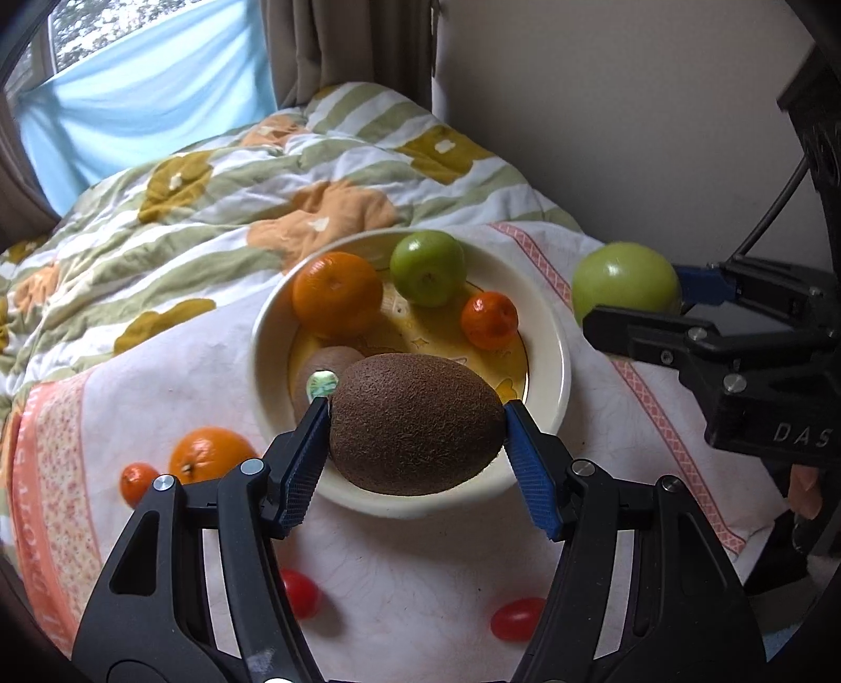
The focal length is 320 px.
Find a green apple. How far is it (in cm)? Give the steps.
Location: (427, 261)
Opposite edges: (428, 230), (428, 306)
Size in pixels = 306 − 230 = 76 px
True size ≈ 5.1 cm
Distance = focal length × true size / size in pixels = 320 × 5.1 / 76 = 21.5 cm
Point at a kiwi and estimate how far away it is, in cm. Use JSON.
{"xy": [416, 423], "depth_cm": 9.0}
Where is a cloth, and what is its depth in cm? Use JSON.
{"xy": [413, 593], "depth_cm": 13.2}
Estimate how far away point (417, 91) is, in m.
1.04
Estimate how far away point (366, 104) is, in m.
0.77
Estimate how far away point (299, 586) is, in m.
0.11
